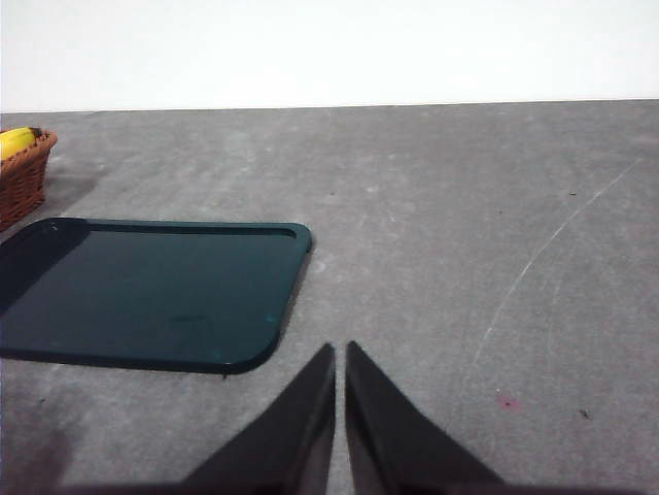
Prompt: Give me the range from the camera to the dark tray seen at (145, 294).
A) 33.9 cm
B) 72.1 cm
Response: A

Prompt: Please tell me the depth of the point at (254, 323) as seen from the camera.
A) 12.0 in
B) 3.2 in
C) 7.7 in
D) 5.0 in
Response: A

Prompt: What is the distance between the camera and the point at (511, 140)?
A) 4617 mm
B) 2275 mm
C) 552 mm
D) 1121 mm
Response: C

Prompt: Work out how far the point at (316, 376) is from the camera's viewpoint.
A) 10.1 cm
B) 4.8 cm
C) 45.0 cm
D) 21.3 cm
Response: A

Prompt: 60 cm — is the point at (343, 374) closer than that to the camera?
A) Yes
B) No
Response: A

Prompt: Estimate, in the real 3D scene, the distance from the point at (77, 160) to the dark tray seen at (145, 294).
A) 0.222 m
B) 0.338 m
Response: B

